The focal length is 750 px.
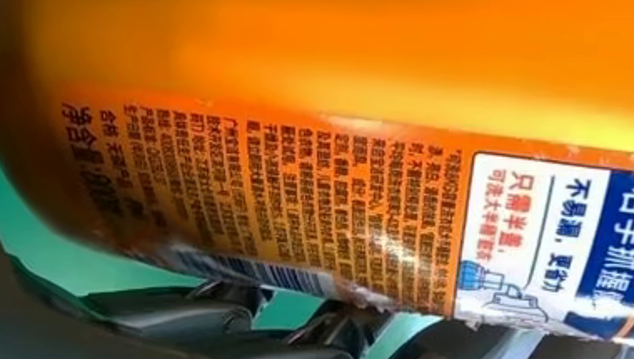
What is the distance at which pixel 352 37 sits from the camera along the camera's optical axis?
0.298ft

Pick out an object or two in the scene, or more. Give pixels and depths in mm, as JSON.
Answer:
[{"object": "bottle", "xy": [569, 42], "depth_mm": 86}]

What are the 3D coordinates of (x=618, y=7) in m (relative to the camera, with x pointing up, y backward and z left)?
(0.020, -0.085, -0.035)

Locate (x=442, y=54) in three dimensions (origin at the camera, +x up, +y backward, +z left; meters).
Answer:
(0.015, -0.089, -0.015)

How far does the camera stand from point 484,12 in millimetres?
88

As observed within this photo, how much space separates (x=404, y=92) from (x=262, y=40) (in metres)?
0.019

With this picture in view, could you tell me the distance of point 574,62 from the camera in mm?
86

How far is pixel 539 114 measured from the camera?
0.089 metres

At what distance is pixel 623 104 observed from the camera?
0.087m

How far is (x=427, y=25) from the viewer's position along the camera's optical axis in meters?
0.089

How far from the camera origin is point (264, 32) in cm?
9.3

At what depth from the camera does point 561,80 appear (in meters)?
0.087
